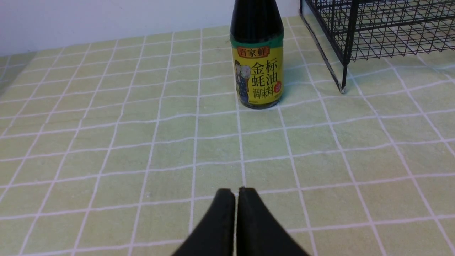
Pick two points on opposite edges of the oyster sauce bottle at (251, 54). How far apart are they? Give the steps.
Physical span ≈ 5.3 cm
Endpoints: (232, 54), (283, 54)
Span in pixels = 283 - 232 = 51 px
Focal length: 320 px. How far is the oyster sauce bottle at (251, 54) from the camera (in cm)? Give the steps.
Distance from the camera = focal length · physical span / span in pixels = 320 · 5.3 / 51 = 33.3 cm
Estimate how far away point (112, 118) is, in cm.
39.0
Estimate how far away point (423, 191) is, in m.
0.27
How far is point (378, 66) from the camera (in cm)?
40.4
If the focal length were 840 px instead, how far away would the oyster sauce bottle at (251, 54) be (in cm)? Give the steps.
Distance from the camera = focal length · physical span / span in pixels = 840 · 5.3 / 51 = 87.3 cm
